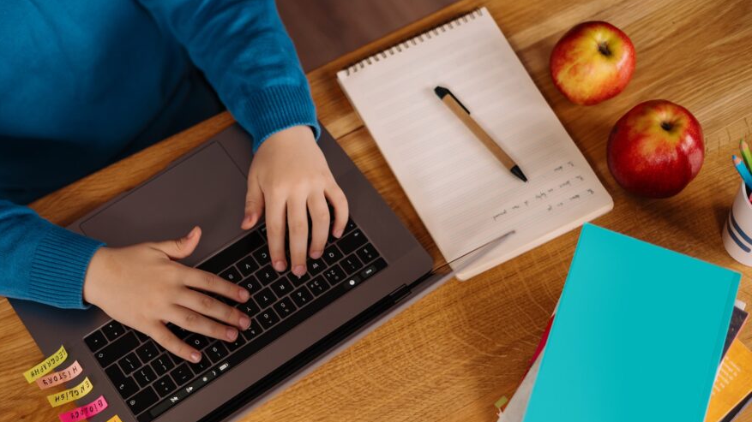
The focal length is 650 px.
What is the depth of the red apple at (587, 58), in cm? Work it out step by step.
Opposite edges: (549, 62), (636, 62)
Real size ≈ 10.2 cm
Size in pixels = 636 − 549 = 87 px
Depth = focal length × real size / size in pixels = 650 × 10.2 / 87 = 76.2 cm
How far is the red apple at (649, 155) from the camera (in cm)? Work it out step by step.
Opposite edges: (655, 99), (655, 198)
Real size ≈ 10.9 cm
Size in pixels = 198 − 99 = 99 px
Depth = focal length × real size / size in pixels = 650 × 10.9 / 99 = 71.6 cm
